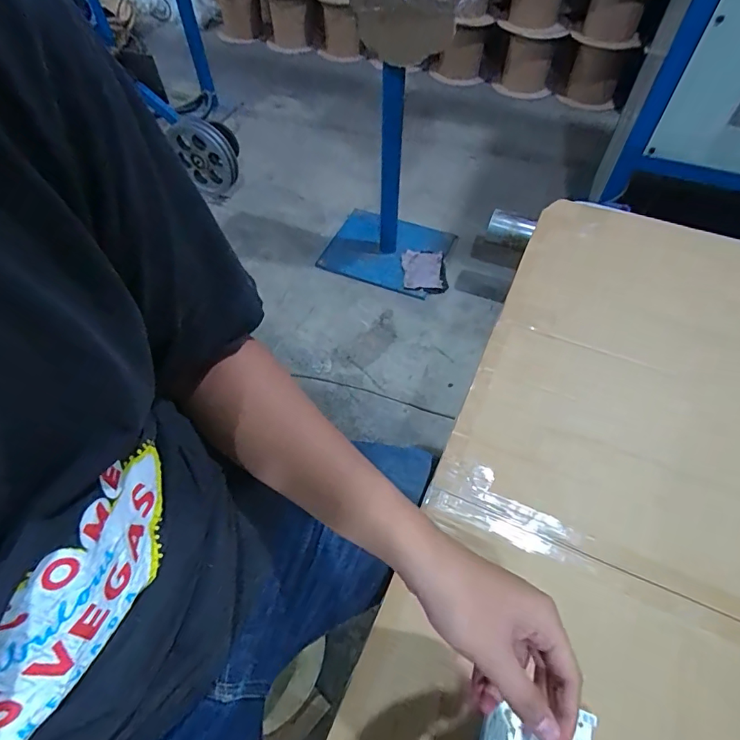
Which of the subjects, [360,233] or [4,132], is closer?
[4,132]

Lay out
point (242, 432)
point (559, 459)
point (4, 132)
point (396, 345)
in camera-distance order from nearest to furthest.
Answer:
point (4, 132), point (242, 432), point (559, 459), point (396, 345)

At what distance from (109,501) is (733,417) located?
0.66 m

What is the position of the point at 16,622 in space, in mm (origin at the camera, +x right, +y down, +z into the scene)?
(-173, 123, 222)

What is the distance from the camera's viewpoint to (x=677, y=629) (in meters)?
0.43

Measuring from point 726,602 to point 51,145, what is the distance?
0.63 m

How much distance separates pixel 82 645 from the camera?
253mm

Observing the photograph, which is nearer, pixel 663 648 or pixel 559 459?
pixel 663 648

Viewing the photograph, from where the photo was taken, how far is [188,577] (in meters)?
0.33

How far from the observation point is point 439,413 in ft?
4.48

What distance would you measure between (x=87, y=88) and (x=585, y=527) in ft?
1.77

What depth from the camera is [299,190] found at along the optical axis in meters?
2.12

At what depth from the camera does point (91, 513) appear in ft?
0.79

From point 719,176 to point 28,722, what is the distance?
1664mm

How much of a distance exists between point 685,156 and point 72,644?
5.800 ft

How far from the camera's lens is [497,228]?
4.876 feet

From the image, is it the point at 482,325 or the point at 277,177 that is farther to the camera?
the point at 277,177

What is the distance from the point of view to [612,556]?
463mm

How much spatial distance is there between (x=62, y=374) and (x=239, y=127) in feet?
9.01

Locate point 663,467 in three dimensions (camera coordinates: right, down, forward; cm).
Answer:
(33.5, 11.1, 52.0)

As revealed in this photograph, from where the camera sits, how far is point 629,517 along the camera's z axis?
488mm

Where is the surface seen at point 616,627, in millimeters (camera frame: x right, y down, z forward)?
(232, 241, 428)

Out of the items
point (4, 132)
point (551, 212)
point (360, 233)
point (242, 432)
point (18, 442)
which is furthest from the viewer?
point (360, 233)
